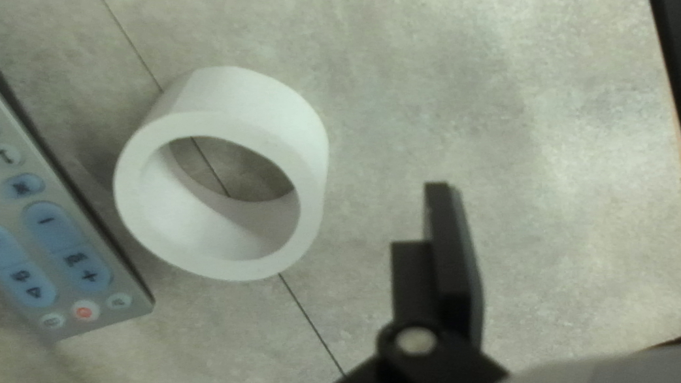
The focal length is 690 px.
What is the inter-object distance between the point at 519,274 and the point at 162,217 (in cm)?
14.3

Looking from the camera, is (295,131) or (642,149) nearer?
(295,131)

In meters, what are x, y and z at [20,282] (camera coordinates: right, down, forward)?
(-0.118, 0.034, 0.271)

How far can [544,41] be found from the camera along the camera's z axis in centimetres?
23.9

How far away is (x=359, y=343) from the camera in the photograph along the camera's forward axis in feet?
1.01

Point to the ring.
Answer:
[224, 174]

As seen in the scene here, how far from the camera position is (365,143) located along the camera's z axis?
26.1 cm

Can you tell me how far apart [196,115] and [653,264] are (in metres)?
0.19

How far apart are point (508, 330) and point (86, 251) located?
0.17 m

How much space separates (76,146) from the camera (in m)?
0.27

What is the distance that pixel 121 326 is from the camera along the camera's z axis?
308 mm

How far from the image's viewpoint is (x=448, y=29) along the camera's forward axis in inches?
9.39

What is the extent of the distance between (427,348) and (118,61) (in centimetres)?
18.1

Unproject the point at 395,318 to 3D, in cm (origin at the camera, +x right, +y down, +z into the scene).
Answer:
(0.9, 2.2, 11.9)

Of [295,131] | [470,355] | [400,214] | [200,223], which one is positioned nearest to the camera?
[470,355]

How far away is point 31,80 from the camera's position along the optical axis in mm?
254

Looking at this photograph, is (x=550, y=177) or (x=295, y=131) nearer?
(x=295, y=131)

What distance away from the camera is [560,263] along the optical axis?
0.28 m
